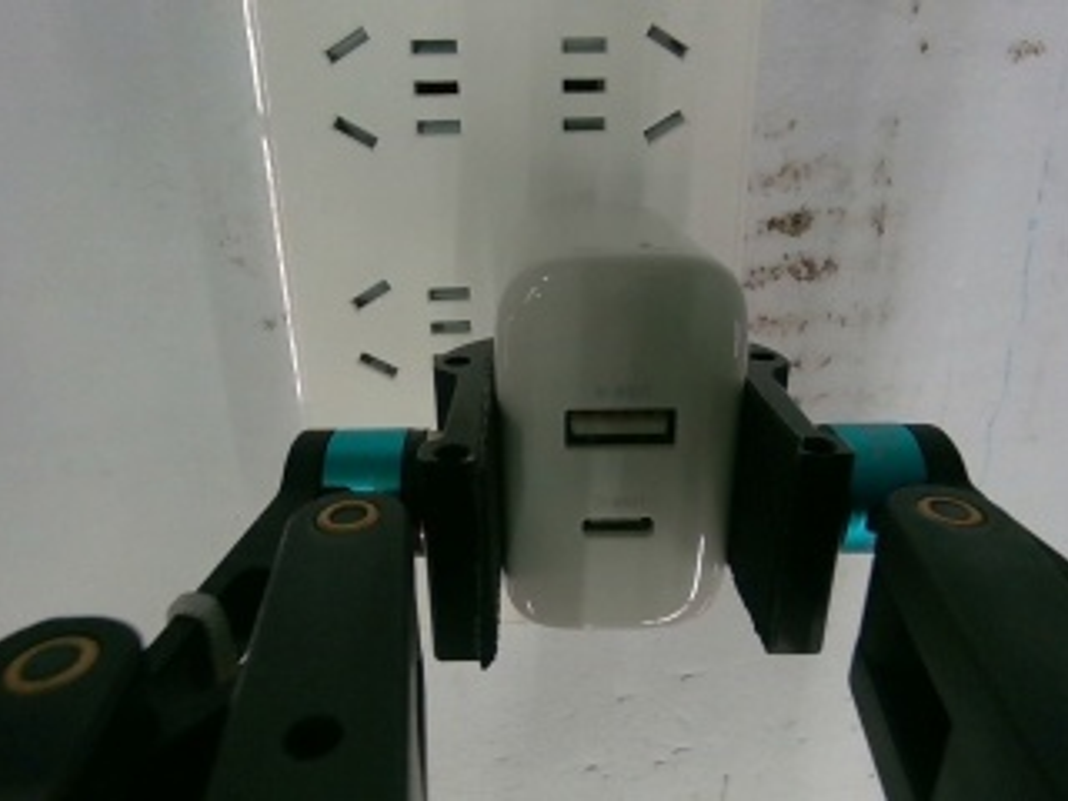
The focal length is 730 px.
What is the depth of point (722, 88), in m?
0.13
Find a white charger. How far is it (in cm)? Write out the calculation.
Location: (619, 335)
Edges: (502, 417), (735, 417)
Apparent size = 735 - 502 = 233 px
True size ≈ 3.1 cm
Depth = focal length * true size / apparent size = 730 * 3.1 / 233 = 9.7 cm
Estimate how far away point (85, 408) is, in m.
0.17
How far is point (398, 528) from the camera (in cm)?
7.2
